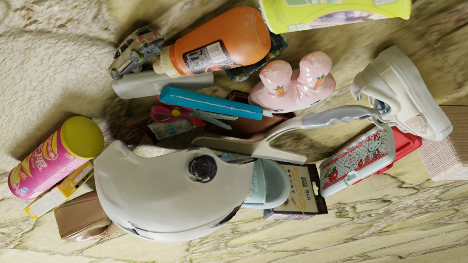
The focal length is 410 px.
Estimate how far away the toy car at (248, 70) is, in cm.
51.3
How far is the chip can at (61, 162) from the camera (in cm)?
68.2
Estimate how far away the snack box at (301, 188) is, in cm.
84.3
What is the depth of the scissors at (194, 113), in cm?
60.8
